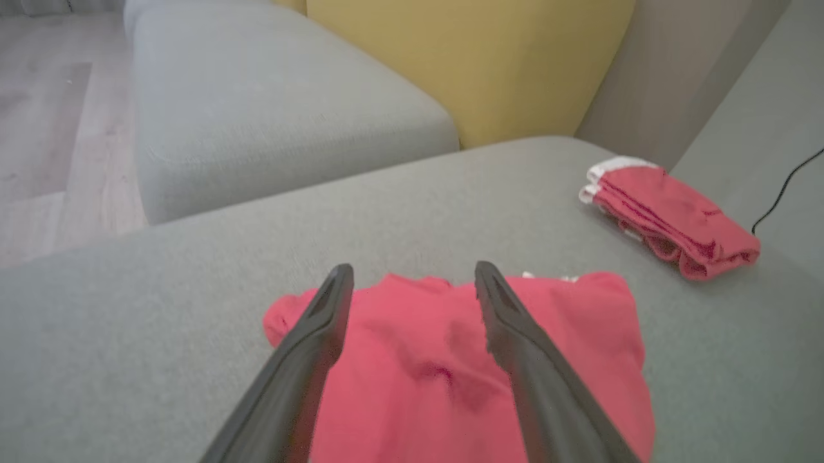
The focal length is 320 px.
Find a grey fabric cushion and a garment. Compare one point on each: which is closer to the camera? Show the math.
Grey fabric cushion: at (136, 349), depth ≈ 19.2 cm
Garment: at (659, 208), depth ≈ 32.5 cm
Depths: 19.2 < 32.5
Answer: grey fabric cushion
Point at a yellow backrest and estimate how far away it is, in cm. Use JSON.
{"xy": [507, 58], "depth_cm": 57.0}
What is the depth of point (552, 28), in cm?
52.6
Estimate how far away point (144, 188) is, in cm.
44.6
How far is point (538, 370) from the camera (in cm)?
6.5
